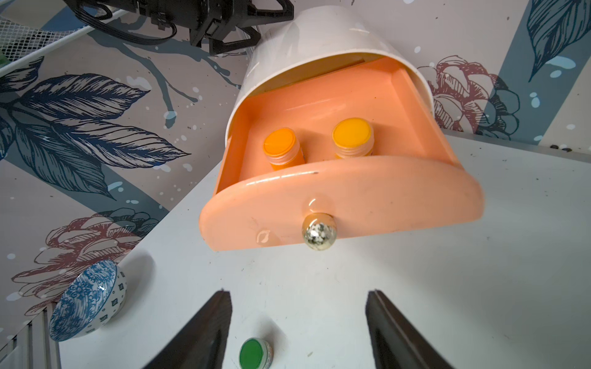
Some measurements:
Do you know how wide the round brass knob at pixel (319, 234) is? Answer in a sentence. For the round brass knob at pixel (319, 234), the width is 0.8 in.
